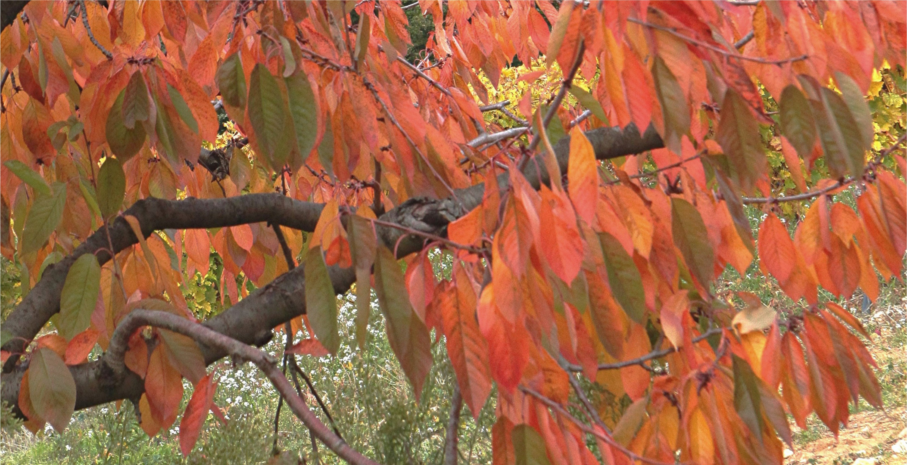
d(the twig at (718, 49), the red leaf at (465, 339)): 0.291 metres.
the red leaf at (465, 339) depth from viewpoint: 0.915 metres.
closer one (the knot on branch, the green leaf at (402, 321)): The green leaf.
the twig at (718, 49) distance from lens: 0.881 metres.
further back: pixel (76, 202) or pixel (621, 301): Pixel (76, 202).
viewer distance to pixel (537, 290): 0.856 metres.
